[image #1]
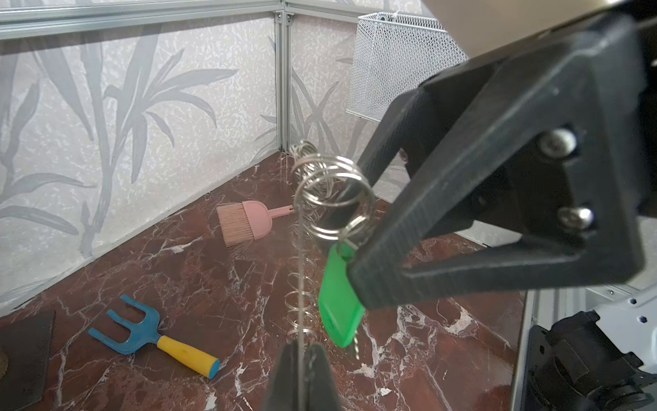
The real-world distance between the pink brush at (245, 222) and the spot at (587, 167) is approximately 61 centimetres.
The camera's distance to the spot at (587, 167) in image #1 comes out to 8 centimetres.
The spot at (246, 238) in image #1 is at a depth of 60 centimetres.
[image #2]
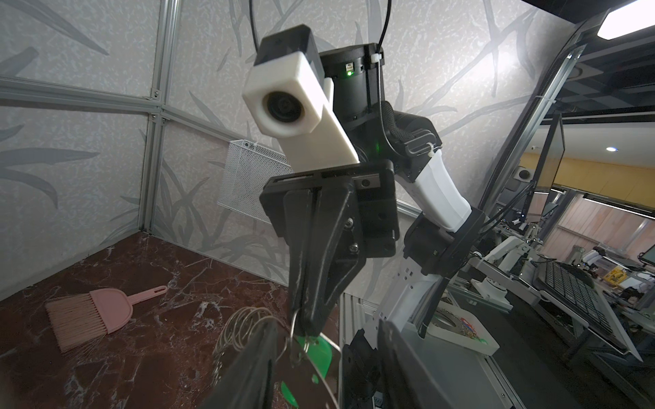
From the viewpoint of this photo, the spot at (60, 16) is 44 centimetres away.
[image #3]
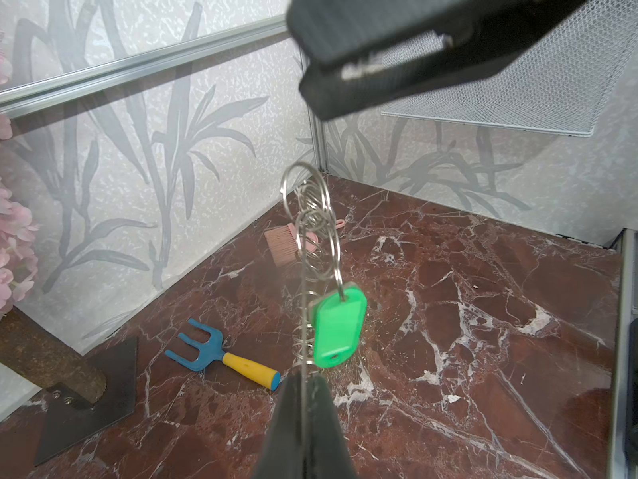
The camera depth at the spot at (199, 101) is 57 centimetres.
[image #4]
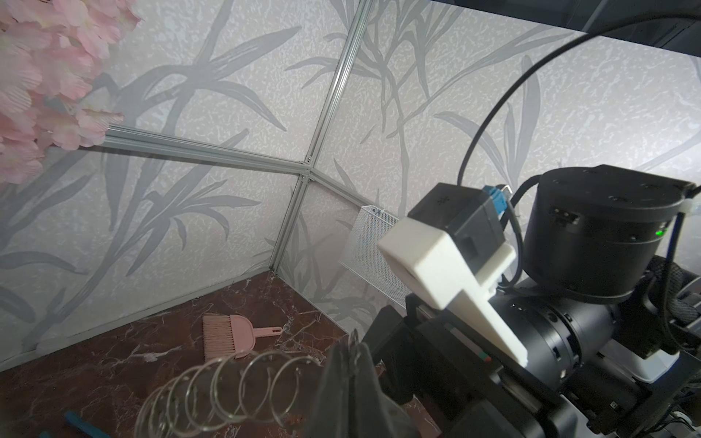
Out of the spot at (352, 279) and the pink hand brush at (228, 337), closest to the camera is the pink hand brush at (228, 337).
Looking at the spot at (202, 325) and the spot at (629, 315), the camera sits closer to the spot at (629, 315).
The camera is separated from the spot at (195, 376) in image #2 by 45 centimetres.
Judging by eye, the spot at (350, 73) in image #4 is 81 centimetres from the camera.
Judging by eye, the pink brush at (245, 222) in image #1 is 63 centimetres from the camera.
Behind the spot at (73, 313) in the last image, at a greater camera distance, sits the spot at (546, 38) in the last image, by 11 centimetres.
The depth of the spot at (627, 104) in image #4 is 54 centimetres.
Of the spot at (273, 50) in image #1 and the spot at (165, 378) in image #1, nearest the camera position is the spot at (165, 378) in image #1.
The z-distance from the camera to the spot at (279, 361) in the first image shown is 8 centimetres.
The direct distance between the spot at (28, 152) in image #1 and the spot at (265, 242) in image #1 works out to 43 centimetres.
